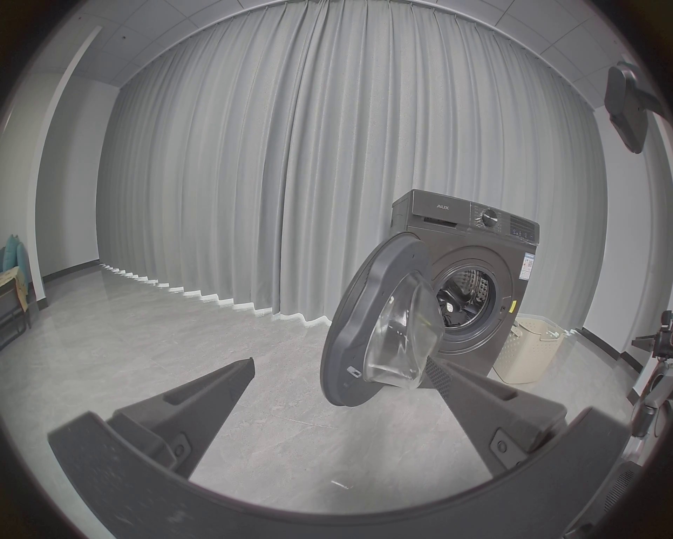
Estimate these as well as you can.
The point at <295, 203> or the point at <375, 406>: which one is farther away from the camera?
point at <295, 203>
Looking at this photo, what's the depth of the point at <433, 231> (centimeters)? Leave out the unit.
55.3
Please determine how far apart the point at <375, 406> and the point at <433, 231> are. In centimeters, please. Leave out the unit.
72.2
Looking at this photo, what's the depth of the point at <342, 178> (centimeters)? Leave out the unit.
101.0
